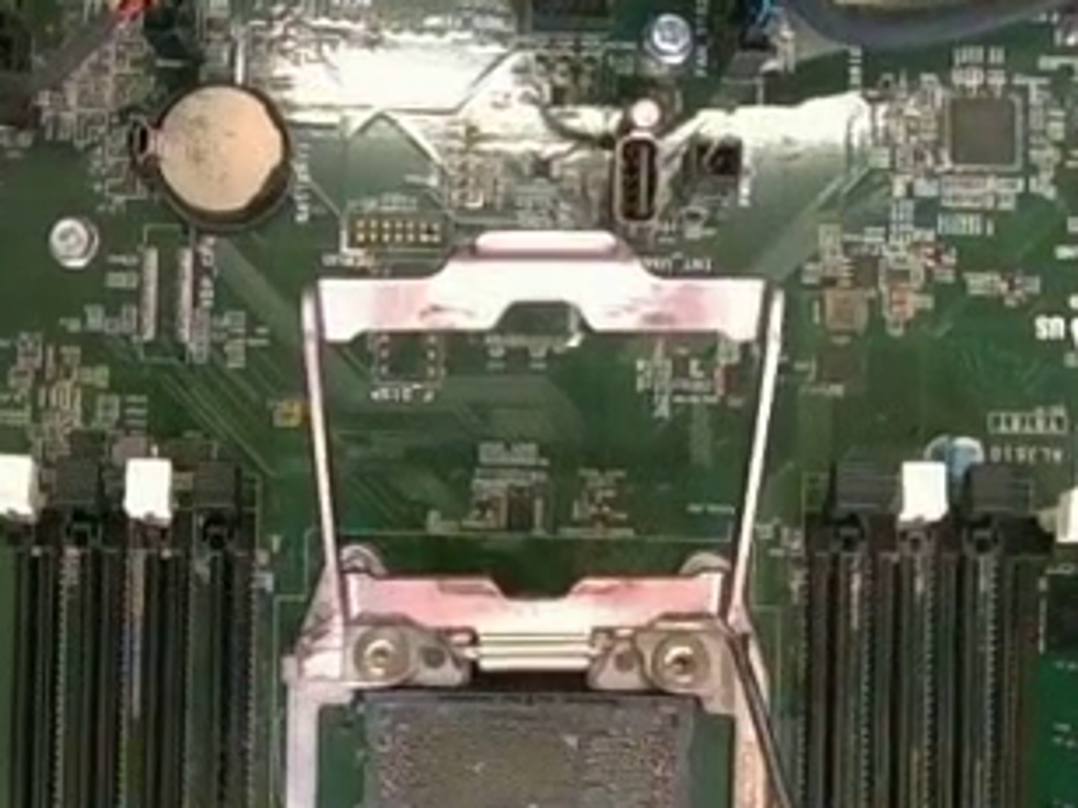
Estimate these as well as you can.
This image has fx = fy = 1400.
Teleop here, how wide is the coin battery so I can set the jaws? 2.3cm
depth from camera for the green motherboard 22.3cm
